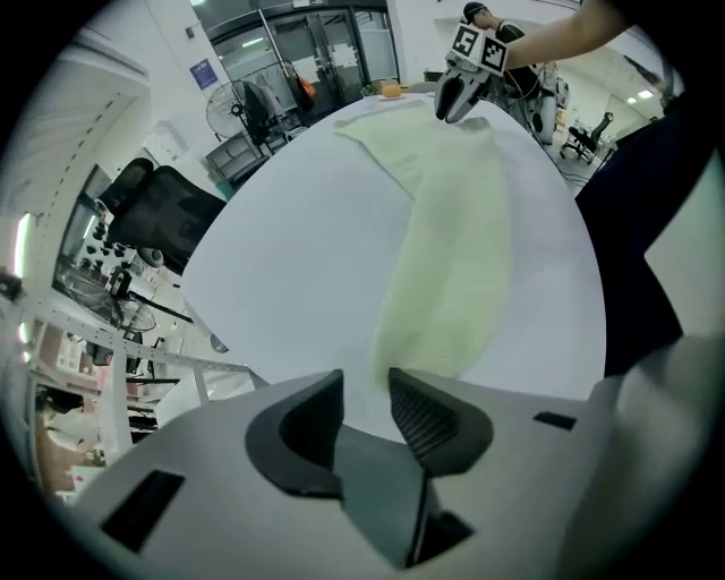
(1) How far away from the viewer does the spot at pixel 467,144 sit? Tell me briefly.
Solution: Depth: 0.220 metres.
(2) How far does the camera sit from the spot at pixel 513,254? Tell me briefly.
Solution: 0.133 metres, roughly.
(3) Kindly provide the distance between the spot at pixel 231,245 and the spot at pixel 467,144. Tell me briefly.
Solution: Estimated: 0.436 metres.
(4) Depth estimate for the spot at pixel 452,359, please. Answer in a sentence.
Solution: I'd estimate 0.124 metres.
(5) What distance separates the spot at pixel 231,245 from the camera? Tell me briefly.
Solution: 0.226 metres, roughly.
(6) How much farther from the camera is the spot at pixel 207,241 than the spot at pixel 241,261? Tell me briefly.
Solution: Around 0.055 metres deeper.
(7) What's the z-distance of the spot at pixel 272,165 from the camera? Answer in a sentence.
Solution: The depth is 0.340 metres.
